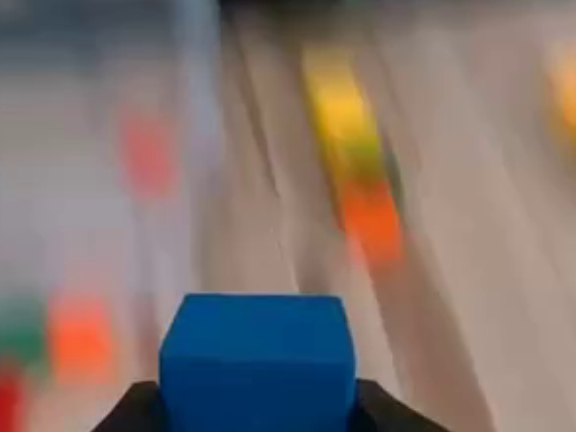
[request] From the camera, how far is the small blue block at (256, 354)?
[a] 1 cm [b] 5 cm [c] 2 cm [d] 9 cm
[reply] [d] 9 cm
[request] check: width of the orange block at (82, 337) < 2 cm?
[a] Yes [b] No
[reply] [b] No
